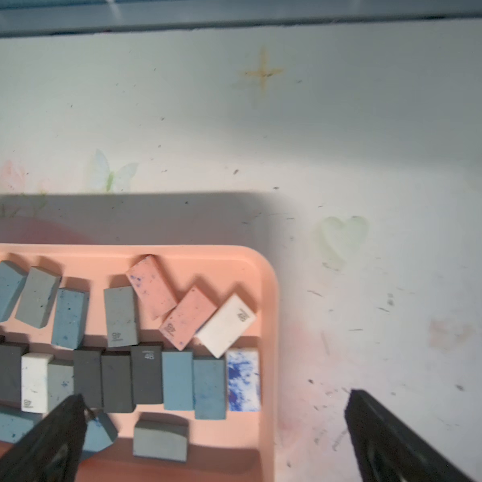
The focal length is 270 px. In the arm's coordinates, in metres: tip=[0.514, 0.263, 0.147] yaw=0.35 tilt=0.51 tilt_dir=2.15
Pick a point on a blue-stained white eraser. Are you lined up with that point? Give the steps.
Blue-stained white eraser: at (242, 358)
Where the gripper would land: (228, 322)
Gap right in the image: about 0.011 m
Gap up in the image: about -0.026 m
Image right, in the arm's axes = (cos(yaw), sin(yaw)) = (cos(0.35), sin(0.35)) = (0.939, 0.343)
Image up, in the arm's axes = (-sin(yaw), cos(yaw)) = (-0.343, 0.939)
Move = gap right * image right + gap up * image up = 0.011 * (0.939, 0.343) + (-0.026) * (-0.343, 0.939) = (0.019, -0.021) m
Goal = tip + move = (0.514, 0.263) + (0.019, -0.021) = (0.533, 0.242) m
Distance to move = sqrt(0.019^2 + (-0.021)^2) = 0.028 m
Lined up (within 0.02 m)? 0.028 >= 0.02, so no
